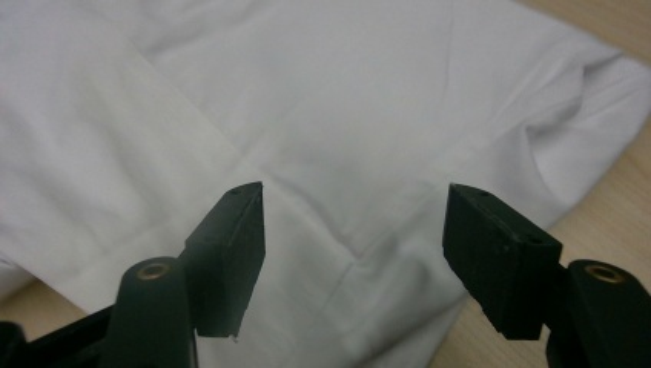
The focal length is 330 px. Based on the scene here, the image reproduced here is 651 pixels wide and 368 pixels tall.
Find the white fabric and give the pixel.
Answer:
(330, 115)

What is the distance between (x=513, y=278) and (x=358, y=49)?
190 mm

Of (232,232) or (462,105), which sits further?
(462,105)

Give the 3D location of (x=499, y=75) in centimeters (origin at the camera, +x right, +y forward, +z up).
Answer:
(10.9, 20.7, 6.7)

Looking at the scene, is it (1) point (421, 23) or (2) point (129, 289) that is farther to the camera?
(1) point (421, 23)

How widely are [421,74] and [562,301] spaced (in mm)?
177

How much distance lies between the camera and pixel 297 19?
0.770 feet

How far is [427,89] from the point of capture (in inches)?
8.28

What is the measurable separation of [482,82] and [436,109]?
0.035 m

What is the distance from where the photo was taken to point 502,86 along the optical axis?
20.4 centimetres

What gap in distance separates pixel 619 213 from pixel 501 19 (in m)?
0.139

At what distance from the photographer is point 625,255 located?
0.548 ft

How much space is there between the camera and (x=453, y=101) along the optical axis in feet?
0.675

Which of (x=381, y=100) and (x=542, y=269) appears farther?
(x=381, y=100)

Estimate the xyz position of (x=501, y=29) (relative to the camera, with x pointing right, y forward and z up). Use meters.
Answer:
(0.116, 0.217, 0.101)

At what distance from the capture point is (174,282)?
0.203 ft

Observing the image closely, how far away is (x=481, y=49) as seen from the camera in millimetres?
215

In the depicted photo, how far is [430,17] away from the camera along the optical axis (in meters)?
0.226
